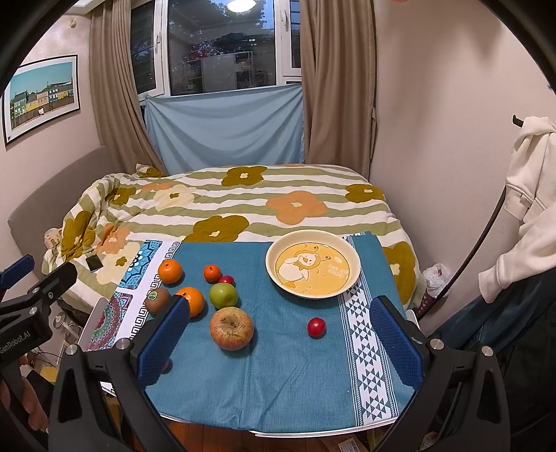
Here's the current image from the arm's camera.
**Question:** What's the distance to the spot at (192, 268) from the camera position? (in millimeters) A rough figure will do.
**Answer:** Close to 473 mm.

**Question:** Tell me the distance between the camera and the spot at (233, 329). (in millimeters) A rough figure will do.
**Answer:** Its depth is about 296 mm.

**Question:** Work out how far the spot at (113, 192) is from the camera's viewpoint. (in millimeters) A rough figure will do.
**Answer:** The camera is 1104 mm from the spot at (113, 192).

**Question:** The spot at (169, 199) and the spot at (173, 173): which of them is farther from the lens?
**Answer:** The farther one is the spot at (173, 173).

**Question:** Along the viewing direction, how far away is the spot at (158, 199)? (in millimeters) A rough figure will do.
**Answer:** The spot at (158, 199) sits about 1100 mm away.

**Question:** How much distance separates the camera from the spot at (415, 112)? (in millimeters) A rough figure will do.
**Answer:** Around 797 mm.

